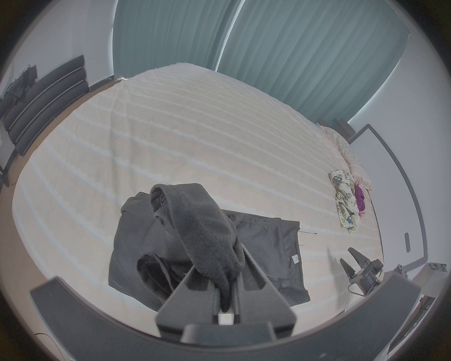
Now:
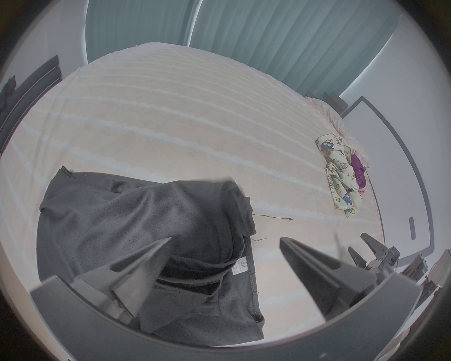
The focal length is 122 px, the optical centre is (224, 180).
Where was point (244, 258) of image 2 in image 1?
[297, 255]
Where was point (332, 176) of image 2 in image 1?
[339, 203]
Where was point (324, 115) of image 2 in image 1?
[335, 143]
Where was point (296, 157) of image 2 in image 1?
[317, 191]
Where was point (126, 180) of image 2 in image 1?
[238, 213]
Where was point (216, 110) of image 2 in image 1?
[269, 157]
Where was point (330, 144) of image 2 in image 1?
[340, 179]
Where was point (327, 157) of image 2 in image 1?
[336, 187]
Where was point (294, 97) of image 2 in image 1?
[310, 129]
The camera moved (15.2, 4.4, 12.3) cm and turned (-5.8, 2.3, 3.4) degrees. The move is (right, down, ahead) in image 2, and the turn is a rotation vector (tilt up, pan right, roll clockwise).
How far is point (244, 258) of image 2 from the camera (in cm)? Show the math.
Same point in image 1: (297, 255)
Lens distortion: too large to triangulate
Depth by eye ≈ 14.6 cm
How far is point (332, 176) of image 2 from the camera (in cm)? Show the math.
Same point in image 1: (339, 203)
Lens distortion: too large to triangulate
Depth by eye ≈ 33.7 cm
